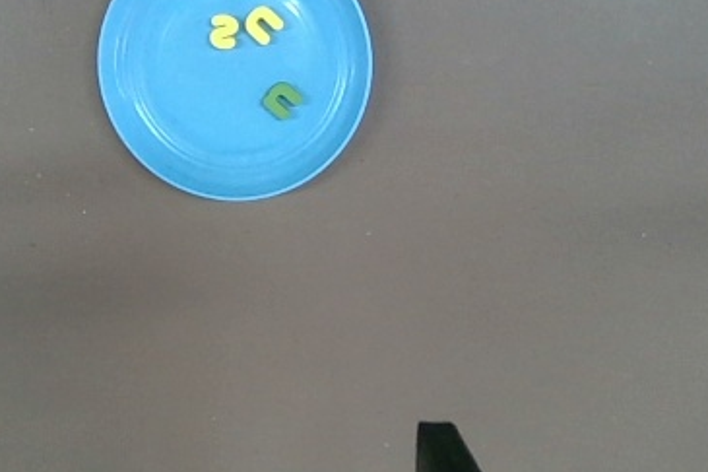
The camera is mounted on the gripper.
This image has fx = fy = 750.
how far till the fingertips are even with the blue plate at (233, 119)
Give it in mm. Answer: 405mm forward.
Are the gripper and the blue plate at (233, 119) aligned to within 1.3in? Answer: No.
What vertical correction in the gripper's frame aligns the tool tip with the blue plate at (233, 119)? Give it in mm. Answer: 56mm up.
